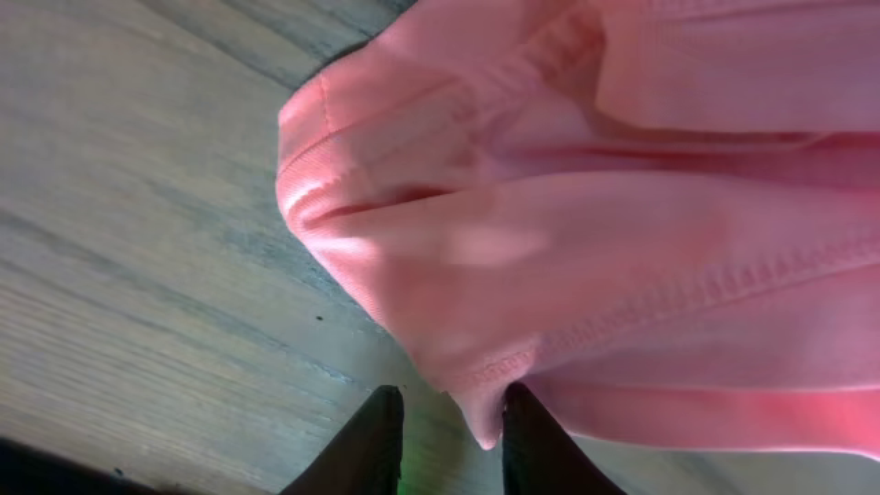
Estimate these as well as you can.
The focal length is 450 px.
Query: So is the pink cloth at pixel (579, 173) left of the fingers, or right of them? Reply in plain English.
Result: The answer is right.
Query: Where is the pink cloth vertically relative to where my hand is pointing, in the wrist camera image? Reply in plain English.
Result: Estimate: 5.0 centimeters up.
